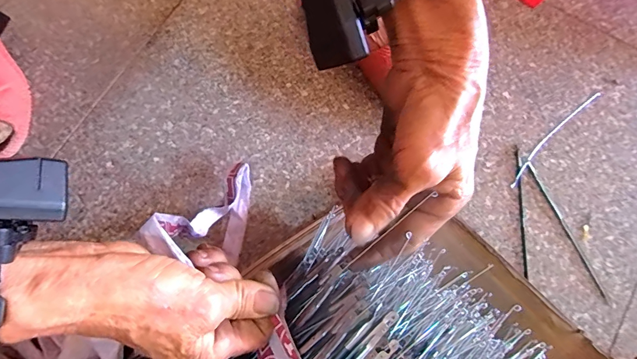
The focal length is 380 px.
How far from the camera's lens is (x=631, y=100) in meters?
0.45

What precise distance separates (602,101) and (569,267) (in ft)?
0.67

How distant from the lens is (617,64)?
460mm

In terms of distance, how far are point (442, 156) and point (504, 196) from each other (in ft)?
0.86

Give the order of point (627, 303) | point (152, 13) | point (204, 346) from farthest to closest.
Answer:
point (152, 13), point (627, 303), point (204, 346)

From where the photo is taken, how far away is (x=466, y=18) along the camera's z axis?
0.647 ft

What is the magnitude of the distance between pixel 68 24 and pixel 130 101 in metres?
0.13

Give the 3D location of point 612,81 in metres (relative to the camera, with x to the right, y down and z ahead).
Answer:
(0.355, -0.118, 0.456)

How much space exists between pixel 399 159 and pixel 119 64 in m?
0.39

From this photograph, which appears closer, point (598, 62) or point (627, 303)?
point (627, 303)

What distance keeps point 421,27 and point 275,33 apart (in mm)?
292

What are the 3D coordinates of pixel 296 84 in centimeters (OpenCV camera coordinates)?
(-2.6, -11.1, 44.5)

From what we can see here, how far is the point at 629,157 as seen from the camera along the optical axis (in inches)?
17.29

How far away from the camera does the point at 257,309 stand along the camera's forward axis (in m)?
0.24

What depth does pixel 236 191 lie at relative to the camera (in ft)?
1.28

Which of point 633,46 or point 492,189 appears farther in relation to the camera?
point 633,46

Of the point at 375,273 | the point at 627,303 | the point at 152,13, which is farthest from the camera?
the point at 152,13

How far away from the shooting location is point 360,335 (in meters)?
0.22

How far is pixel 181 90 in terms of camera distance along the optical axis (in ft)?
1.45

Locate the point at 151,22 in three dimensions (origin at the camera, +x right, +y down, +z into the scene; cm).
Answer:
(-20.3, -19.0, 45.9)

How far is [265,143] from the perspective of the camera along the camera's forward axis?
0.43 metres

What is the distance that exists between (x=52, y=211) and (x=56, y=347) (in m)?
0.25
